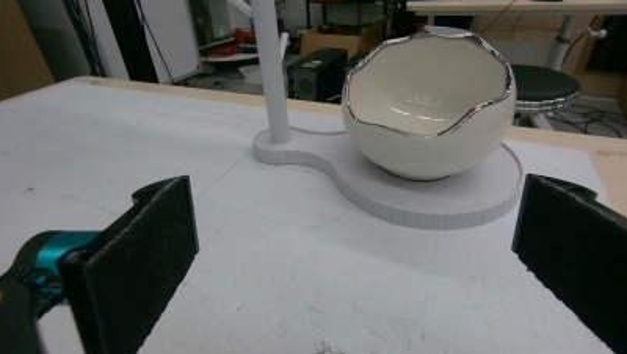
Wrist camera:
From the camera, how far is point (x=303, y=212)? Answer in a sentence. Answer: It's about 28 cm away.
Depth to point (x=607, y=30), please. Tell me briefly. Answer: Approximately 184 cm.
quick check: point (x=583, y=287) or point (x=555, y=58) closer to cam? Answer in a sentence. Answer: Point (x=583, y=287) is in front.
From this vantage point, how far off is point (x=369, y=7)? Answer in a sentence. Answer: I'd estimate 263 cm.
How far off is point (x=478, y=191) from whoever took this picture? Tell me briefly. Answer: 26 cm.
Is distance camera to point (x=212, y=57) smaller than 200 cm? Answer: Nope
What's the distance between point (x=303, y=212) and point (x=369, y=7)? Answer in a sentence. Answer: The distance is about 275 cm.
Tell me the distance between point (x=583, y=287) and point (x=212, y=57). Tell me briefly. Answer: Straight line: 278 cm.
